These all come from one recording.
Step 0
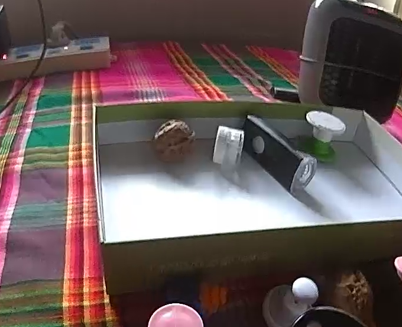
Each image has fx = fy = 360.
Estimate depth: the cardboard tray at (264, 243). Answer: Around 16.8 cm.
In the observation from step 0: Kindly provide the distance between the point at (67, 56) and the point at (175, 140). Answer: The distance is about 25.4 cm.
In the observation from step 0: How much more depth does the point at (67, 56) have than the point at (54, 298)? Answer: About 26.5 cm further away.
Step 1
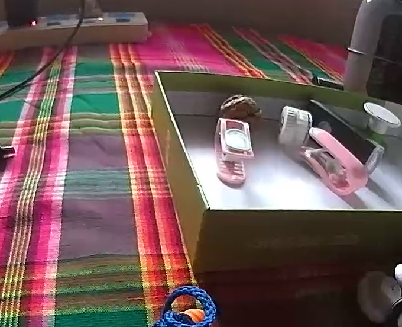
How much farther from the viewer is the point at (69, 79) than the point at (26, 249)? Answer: Approximately 16.2 cm.
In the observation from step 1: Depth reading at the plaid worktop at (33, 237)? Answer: Somewhere near 15.6 cm.
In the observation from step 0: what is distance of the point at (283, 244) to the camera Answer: It's about 17.1 cm away.
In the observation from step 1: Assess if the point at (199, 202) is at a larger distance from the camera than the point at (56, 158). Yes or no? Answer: no
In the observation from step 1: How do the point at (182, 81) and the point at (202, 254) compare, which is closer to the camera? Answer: Should be the point at (202, 254).
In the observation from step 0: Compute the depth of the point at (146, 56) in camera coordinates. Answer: Roughly 50.1 cm.
